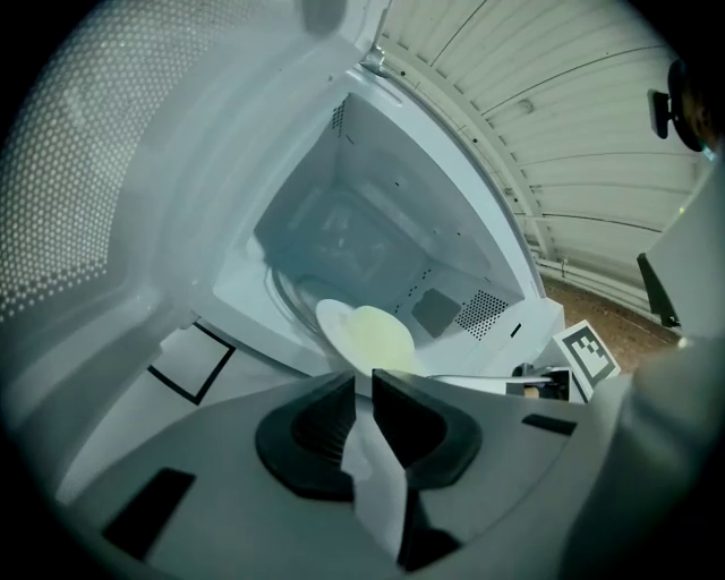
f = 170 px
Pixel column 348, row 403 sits 3.4 inches from the camera.
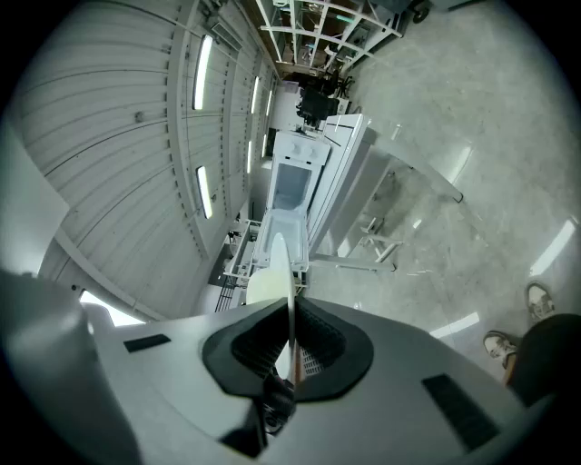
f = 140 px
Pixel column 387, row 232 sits 41.2 inches from the camera.
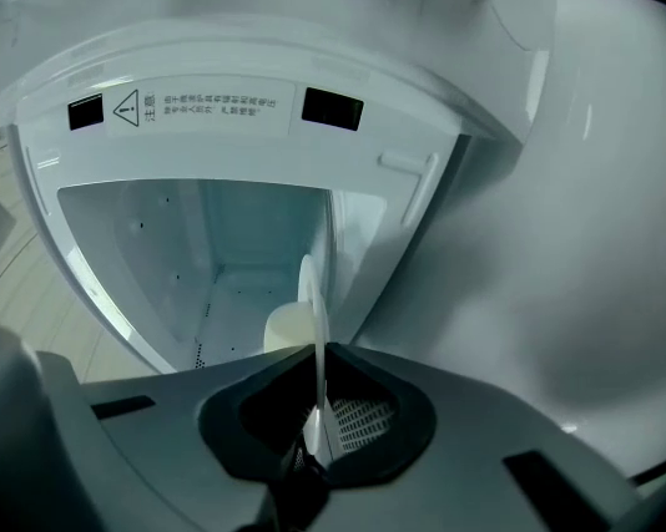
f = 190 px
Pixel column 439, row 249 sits 4.5 inches from the camera.
